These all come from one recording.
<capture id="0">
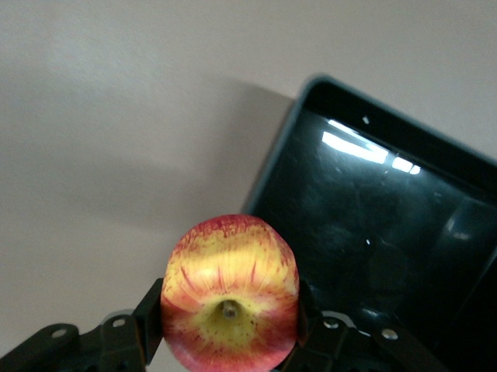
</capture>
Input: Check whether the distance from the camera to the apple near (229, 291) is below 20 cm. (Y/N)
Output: Y.
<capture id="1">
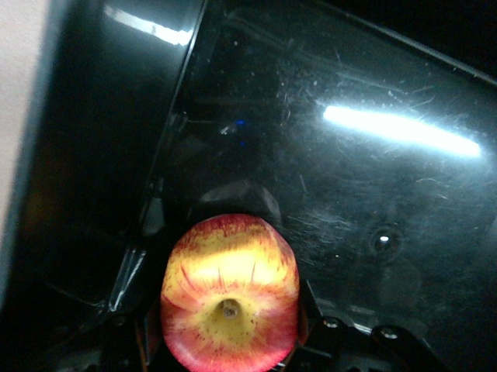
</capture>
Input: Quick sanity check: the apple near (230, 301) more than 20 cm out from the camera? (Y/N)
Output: N.
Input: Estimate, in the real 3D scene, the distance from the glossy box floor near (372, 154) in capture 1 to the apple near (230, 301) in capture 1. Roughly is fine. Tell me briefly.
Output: approx 11 cm
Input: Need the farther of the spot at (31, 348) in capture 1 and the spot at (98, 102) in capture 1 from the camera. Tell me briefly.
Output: The spot at (98, 102) in capture 1 lies farther out.
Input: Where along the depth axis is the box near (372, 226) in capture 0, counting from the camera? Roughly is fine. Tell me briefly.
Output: Close to 34 cm.
